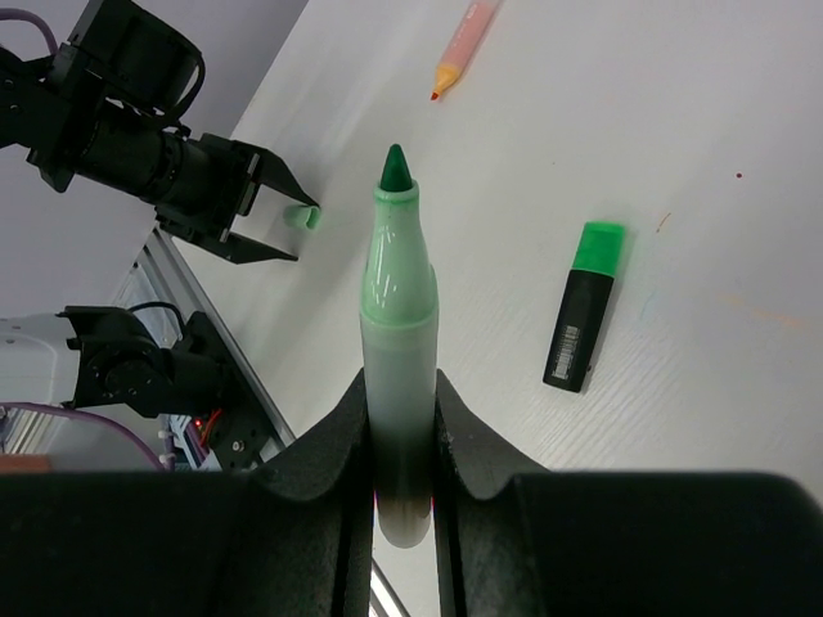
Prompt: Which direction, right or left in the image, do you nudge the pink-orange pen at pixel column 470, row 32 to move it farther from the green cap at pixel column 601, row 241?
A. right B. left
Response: B. left

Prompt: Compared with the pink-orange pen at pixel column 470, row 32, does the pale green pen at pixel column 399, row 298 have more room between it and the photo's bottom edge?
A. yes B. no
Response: B. no

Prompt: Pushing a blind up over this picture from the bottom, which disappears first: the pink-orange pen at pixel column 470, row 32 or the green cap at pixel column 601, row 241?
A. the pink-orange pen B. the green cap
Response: B. the green cap

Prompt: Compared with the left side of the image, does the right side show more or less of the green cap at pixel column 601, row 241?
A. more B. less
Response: A. more

